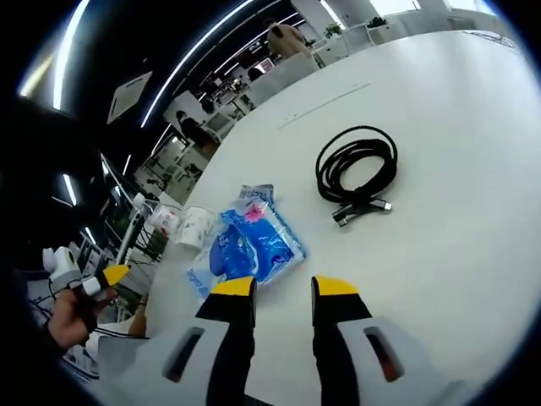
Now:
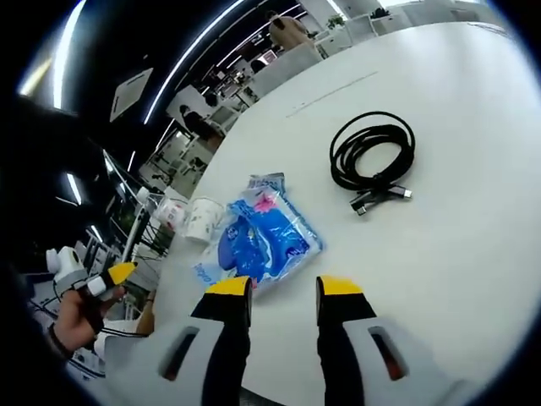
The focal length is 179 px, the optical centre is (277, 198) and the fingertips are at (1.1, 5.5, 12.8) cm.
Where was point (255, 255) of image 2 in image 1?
[244, 262]
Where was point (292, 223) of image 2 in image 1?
[278, 233]
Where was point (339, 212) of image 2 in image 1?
[322, 223]
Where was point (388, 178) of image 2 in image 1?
[369, 192]
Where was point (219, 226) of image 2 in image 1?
[211, 233]
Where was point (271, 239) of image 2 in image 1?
[259, 247]
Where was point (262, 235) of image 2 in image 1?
[250, 243]
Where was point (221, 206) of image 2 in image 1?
[213, 215]
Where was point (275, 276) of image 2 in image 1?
[260, 281]
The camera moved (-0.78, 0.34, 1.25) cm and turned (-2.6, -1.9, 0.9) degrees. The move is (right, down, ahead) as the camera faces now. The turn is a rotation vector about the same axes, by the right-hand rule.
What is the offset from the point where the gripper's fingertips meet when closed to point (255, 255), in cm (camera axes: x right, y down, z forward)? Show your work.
Match in image 1: (244, 262)
Lens distortion: small
Corrected for the turn = (244, 262) rotated by (2.6, 1.9, -0.9) degrees = (251, 253)
Disparity in x = 251 - 255 = -4 px, too small to triangulate
Depth by eye ≈ 20.2 cm
Right of the camera ≈ -2.6 cm
Down from the camera ≈ 6.7 cm
Offset = (right, down, depth) - fingertips = (-2.6, 6.7, 20.2) - (1.1, 5.5, 12.8) = (-3.7, 1.2, 7.4) cm
Is that point where the fingertips would close? no
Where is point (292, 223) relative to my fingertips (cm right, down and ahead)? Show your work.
Match in image 1: (278, 233)
Lens distortion: small
Corrected for the turn = (278, 233) rotated by (2.6, 1.9, -0.9) degrees = (284, 225)
Disparity in x = 284 - 292 = -8 px, too small to triangulate
Depth by eye ≈ 19.6 cm
Right of the camera = (x - centre x) × depth / focal length = (292 - 277) × 19.6 / 179 = 1.6 cm
Down from the camera = (y - centre y) × depth / focal length = (223 - 198) × 19.6 / 179 = 2.7 cm
Offset = (right, down, depth) - fingertips = (1.6, 2.7, 19.6) - (1.1, 5.5, 12.8) = (0.5, -2.8, 6.8) cm
Is that point where the fingertips would close? no
